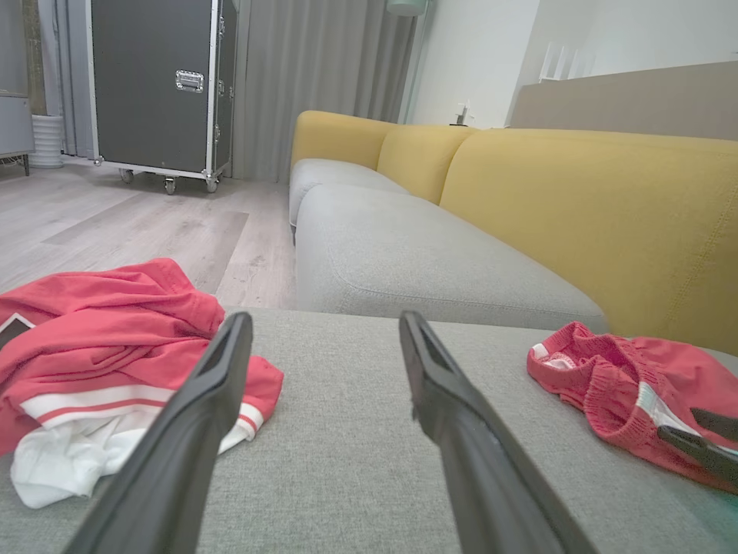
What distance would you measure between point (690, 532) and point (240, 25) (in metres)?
3.747

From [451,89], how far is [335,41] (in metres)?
1.341

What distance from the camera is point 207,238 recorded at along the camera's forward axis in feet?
5.491

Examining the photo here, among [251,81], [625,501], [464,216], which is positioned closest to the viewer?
[625,501]

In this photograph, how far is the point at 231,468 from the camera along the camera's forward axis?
0.202m

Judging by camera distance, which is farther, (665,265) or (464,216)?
(464,216)

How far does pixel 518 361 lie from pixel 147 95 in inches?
99.05

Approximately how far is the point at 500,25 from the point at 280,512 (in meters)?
2.361

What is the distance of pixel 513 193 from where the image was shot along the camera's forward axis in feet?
3.974

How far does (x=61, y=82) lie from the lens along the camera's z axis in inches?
105.69

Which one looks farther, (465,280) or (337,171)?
(337,171)

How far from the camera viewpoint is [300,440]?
0.764ft

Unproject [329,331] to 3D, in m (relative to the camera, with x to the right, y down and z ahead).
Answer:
(-0.041, 0.056, 0.384)

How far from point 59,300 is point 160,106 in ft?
7.878

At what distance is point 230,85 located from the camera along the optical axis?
2.781 m

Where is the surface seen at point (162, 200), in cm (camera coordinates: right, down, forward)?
(-125.1, -46.9, 216.7)

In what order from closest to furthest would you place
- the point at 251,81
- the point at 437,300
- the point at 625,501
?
the point at 625,501 → the point at 437,300 → the point at 251,81

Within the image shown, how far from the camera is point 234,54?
278.2 centimetres

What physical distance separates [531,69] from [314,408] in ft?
6.531

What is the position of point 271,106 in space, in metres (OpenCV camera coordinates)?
(-0.847, -1.486, 3.251)

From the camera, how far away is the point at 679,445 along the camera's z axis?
263mm

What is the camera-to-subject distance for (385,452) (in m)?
0.239

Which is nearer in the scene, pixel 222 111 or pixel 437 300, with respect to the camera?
pixel 437 300
